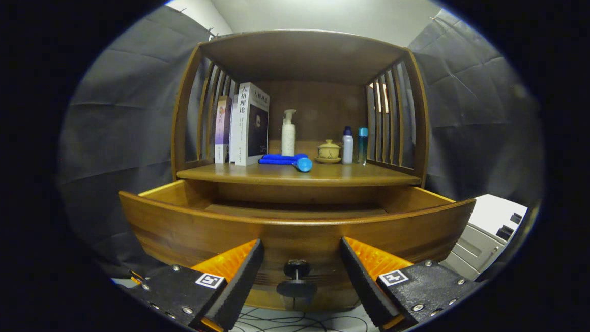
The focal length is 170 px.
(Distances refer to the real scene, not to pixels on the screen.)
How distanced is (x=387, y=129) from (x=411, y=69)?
0.762ft

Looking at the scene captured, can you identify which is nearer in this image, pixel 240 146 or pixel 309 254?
pixel 309 254

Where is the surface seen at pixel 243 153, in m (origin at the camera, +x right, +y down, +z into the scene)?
(-0.135, -0.038, 0.420)

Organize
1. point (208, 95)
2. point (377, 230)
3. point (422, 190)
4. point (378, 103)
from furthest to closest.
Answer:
point (378, 103), point (208, 95), point (422, 190), point (377, 230)

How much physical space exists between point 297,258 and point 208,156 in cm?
40.6

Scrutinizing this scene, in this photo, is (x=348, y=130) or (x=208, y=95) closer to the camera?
(x=208, y=95)

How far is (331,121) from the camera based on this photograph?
23.70 inches

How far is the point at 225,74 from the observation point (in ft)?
1.421

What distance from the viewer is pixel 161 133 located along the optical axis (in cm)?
67.8

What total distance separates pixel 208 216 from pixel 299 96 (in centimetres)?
58.7

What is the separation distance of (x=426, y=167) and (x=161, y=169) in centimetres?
108.0

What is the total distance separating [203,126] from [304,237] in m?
0.404

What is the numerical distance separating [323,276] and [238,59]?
0.578 metres

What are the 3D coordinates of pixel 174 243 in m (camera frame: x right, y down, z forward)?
(-0.147, 0.107, 0.139)

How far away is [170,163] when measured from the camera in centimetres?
73.1

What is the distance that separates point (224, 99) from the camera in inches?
16.79

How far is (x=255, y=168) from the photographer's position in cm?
38.6

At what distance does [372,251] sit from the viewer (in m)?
0.103

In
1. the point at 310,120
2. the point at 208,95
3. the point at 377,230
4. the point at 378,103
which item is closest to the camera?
the point at 377,230

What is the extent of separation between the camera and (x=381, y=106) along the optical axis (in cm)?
44.7

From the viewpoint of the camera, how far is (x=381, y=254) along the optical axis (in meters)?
0.094

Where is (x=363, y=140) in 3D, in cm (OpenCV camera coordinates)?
(22.6, -10.0, 51.3)

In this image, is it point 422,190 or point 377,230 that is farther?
point 422,190
